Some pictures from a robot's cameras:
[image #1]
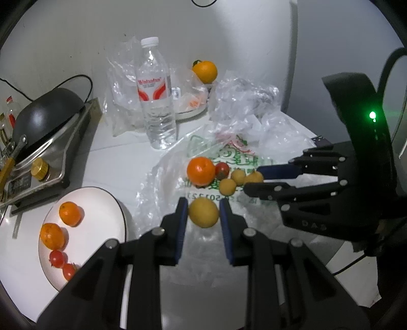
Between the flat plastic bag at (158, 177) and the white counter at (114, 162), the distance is 0.17 meters.
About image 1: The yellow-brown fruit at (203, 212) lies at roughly 0.11 meters from the camera.
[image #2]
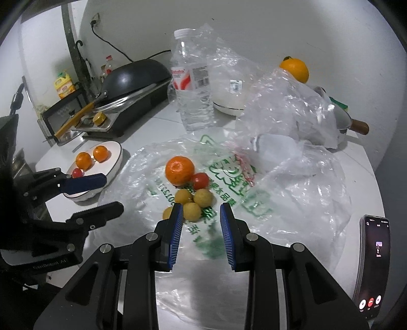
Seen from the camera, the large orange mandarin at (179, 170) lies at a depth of 0.22 meters.
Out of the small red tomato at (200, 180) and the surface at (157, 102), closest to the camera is the small red tomato at (200, 180).
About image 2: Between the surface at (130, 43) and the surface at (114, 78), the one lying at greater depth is the surface at (130, 43).
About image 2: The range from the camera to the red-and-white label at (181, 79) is 0.25 meters.
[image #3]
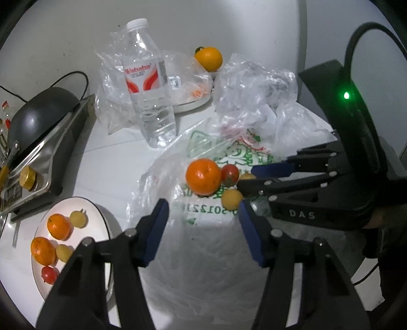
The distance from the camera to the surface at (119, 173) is 0.24 meters.
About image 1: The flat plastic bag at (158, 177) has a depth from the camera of 0.19 meters.
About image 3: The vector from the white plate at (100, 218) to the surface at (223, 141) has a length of 0.20 meters.
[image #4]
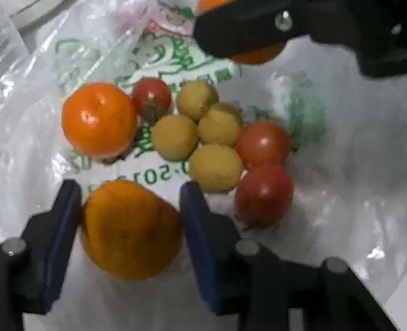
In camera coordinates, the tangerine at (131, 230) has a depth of 0.11 meters.
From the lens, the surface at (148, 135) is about 0.19 meters away.
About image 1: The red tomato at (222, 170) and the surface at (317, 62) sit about 0.56 meters from each other.
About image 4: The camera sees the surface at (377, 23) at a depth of 0.04 meters.
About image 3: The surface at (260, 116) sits 0.20 meters from the camera.
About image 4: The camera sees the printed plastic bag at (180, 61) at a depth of 0.22 meters.
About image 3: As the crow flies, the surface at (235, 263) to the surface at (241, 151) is 0.17 meters.
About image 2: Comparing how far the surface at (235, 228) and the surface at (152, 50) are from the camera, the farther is the surface at (152, 50).
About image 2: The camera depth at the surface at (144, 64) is 0.45 meters.
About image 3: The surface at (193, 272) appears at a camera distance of 0.13 meters.
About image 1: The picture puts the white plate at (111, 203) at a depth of 0.19 meters.
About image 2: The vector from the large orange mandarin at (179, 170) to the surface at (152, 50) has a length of 0.68 meters.
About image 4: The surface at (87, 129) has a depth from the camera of 0.15 meters.
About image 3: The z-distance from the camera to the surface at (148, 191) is 0.14 meters.
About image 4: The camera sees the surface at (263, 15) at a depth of 0.08 meters.
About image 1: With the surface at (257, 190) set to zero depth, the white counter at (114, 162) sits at 0.14 meters.
